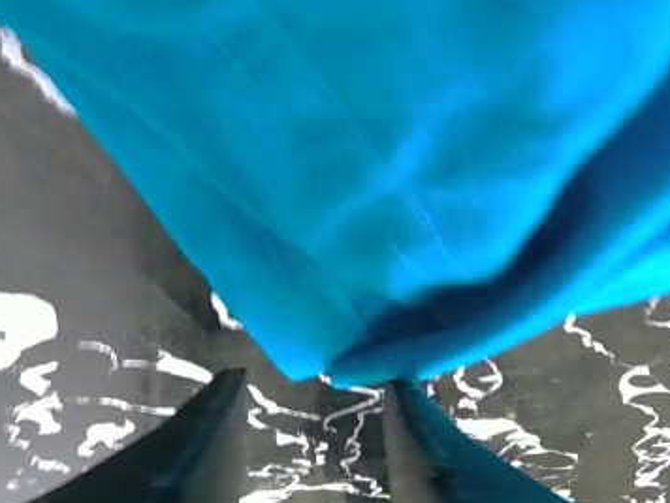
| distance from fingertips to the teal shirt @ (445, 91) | 0.079 m |
